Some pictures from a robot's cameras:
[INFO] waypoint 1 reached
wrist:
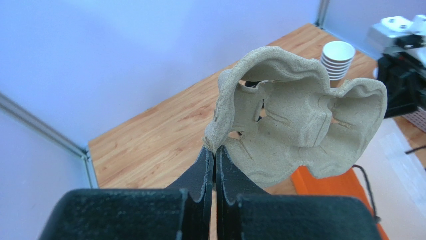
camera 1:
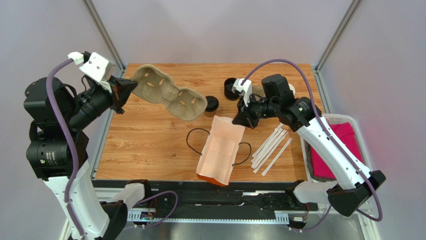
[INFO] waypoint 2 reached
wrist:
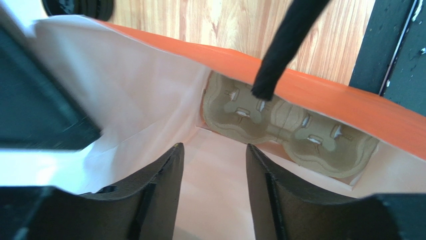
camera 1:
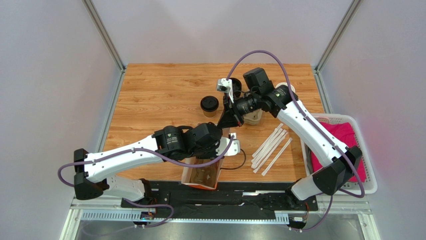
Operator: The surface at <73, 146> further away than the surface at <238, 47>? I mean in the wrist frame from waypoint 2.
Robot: No
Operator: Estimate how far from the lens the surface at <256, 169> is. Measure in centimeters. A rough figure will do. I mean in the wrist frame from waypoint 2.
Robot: 11
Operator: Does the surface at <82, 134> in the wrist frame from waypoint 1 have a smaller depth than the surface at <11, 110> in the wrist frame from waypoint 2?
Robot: No
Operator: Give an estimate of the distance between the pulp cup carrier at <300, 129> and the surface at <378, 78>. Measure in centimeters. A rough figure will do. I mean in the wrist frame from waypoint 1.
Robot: 28
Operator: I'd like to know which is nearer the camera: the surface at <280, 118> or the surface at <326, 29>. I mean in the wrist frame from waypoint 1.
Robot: surface at <280, 118>
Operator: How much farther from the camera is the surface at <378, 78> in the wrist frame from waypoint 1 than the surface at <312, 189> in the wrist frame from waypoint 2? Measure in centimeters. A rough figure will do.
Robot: 27
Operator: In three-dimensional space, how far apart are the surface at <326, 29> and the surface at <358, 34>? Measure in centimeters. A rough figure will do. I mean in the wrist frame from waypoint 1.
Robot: 16
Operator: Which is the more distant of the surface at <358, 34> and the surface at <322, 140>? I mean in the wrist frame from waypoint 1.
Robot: surface at <358, 34>
